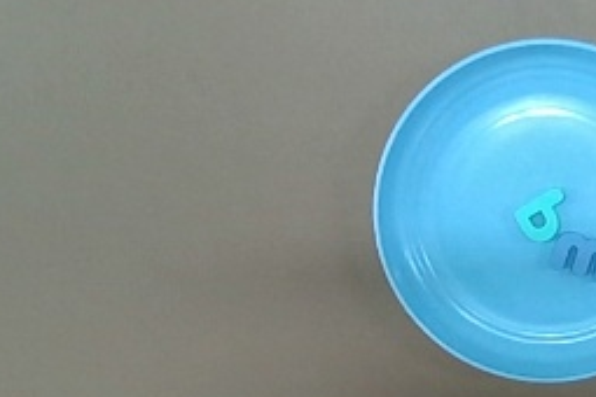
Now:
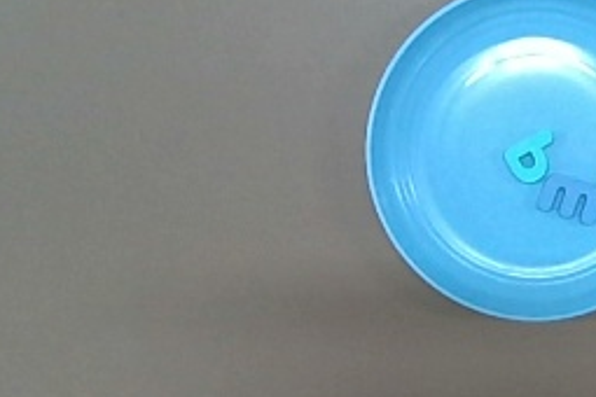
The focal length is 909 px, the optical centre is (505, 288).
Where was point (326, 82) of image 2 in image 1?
[333, 146]
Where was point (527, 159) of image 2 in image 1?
[537, 219]
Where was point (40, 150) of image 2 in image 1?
[56, 221]
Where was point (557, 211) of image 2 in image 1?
[570, 269]
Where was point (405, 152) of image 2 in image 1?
[414, 215]
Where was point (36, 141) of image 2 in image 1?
[51, 212]
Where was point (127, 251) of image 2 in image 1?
[143, 317]
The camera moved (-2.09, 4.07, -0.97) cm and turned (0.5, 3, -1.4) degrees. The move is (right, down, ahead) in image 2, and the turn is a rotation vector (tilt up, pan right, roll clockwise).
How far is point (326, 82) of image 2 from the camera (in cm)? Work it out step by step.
In image 1: (333, 146)
Lens distortion: small
Without the rotation = (333, 146) rotated by (-0.5, -3, 1.4) degrees = (287, 148)
Shift in y = 148 - 82 = 66 px
Pixels from centre = 148 - 288 = -140 px
Depth = (focal length × move down - pixels from centre × move ahead) / shift = (909 × 4.07 - (-140) × (-0.97)) / 66 = (3699.63 - 135.8) / 66 = 3563.83 / 66 = 54.0 cm
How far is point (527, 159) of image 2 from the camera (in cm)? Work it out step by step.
In image 1: (537, 219)
Lens distortion: small
Without the rotation = (537, 219) rotated by (-0.5, -3, 1.4) degrees = (491, 227)
Shift in y = 227 - 159 = 68 px
Pixels from centre = 227 - 288 = -61 px
Depth = (focal length × move down - pixels from centre × move ahead) / shift = (909 × 4.07 - (-61) × (-0.97)) / 68 = (3699.63 - 59.17) / 68 = 3640.46 / 68 = 53.5 cm
